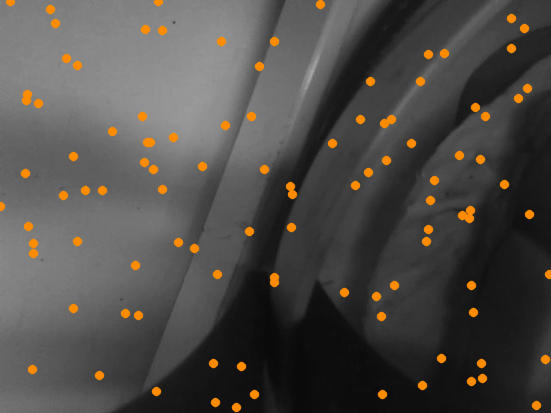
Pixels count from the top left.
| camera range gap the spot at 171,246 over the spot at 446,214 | 0.073 m |
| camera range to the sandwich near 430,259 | 0.105 m |
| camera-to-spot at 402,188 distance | 0.102 m |
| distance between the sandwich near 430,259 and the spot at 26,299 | 0.139 m |
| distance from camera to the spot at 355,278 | 0.107 m |
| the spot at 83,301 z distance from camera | 0.166 m |
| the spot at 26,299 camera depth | 0.156 m |
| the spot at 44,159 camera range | 0.146 m |
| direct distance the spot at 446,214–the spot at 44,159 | 0.127 m |
